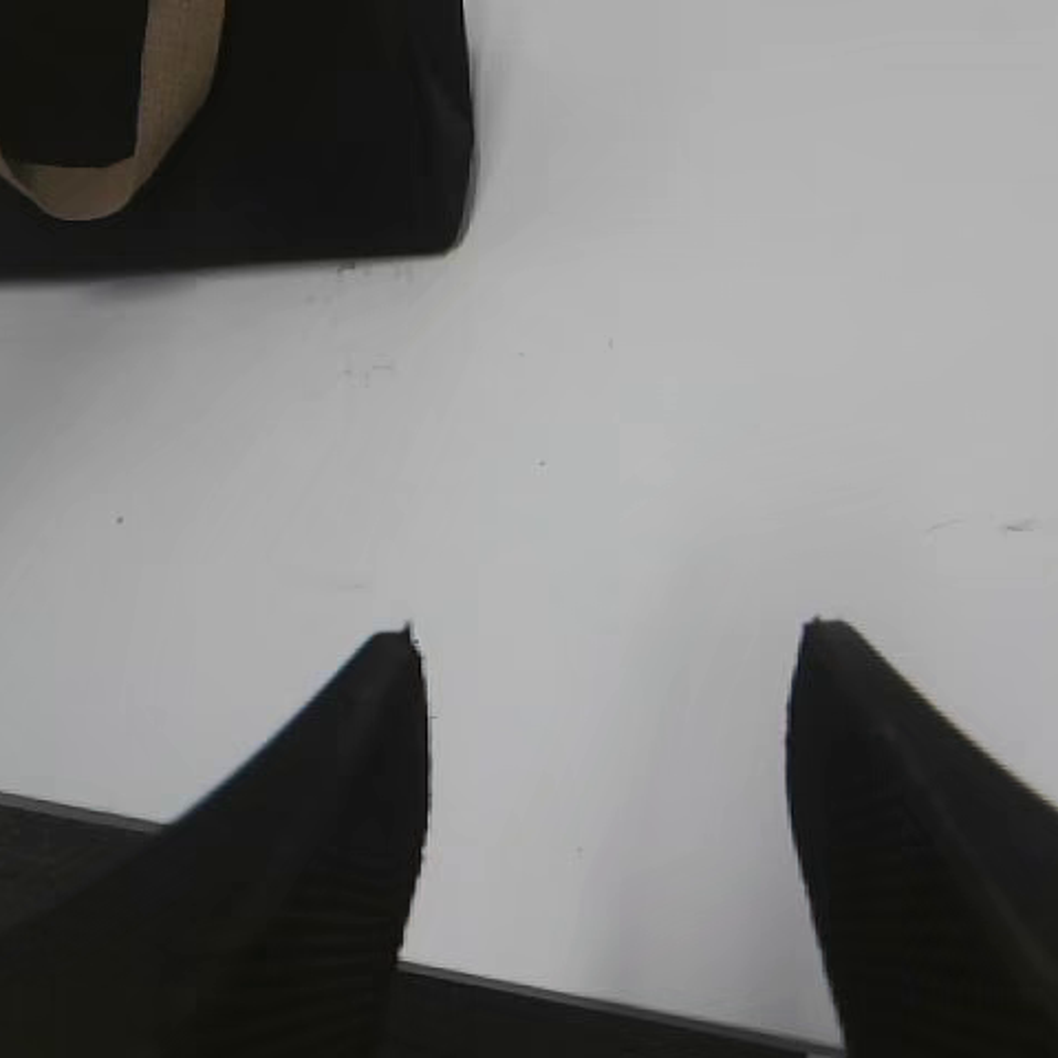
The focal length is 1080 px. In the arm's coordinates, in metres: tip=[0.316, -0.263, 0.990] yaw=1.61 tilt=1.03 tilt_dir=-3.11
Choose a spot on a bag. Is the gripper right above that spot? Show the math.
Bag: pixel (98, 133)
Spot straight below the gripper: (606, 1028)
Offset right in the image ≈ -0.183 m
Offset up in the image ≈ 0.292 m
Image right, in the arm's axes = (cos(yaw), sin(yaw)) = (cos(1.61), sin(1.61)) = (-0.039, 0.999)
Image up, in the arm's axes = (-sin(yaw), cos(yaw)) = (-0.999, -0.039)
Move = offset right × image right + offset up × image up = -0.183 × (-0.039, 0.999) + 0.292 × (-0.999, -0.039) = (-0.285, -0.194) m
New position = tip + move = (0.316, -0.263) + (-0.285, -0.194) = (0.031, -0.457) m
Distance to move = √((-0.285)² + (-0.194)²) = 0.345 m
Lined up (within 0.02 m)? 0.345 ≥ 0.02, so no
